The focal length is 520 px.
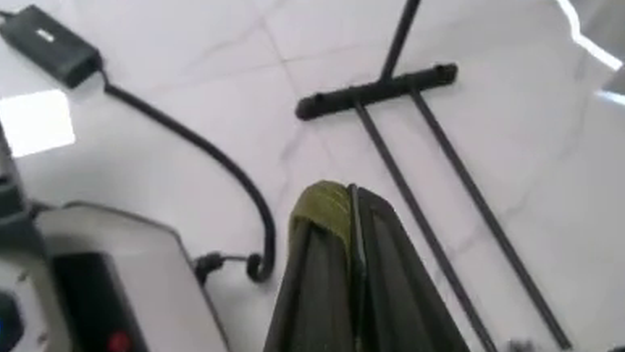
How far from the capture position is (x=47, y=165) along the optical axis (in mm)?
1002

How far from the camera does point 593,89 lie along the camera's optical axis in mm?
1341

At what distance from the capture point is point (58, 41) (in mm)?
1104

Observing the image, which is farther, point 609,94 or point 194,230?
point 609,94

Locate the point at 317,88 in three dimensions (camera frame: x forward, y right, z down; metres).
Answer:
(1.220, 0.010, -0.200)

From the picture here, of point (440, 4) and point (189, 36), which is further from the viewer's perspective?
point (440, 4)

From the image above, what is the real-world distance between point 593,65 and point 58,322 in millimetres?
1404

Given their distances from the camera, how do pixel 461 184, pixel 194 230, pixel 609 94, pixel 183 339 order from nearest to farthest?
pixel 183 339
pixel 194 230
pixel 461 184
pixel 609 94

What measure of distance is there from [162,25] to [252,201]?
20.04 inches

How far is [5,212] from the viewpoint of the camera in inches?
19.10

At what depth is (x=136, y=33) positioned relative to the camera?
47.84 inches

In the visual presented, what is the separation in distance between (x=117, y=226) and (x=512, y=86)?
1.011m

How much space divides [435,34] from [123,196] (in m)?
0.864

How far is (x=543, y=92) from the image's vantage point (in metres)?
1.311

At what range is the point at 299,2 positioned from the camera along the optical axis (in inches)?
53.47

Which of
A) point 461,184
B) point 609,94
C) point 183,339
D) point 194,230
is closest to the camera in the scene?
point 183,339

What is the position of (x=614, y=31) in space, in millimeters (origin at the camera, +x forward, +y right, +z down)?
(1341, 753, -359)

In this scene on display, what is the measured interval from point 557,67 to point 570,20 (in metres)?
0.194

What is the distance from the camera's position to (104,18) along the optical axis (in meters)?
1.221

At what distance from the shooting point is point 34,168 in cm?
99.4

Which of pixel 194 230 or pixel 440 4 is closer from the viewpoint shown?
pixel 194 230

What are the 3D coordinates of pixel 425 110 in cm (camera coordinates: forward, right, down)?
(120.8, 25.5, -14.6)

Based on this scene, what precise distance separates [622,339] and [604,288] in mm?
106
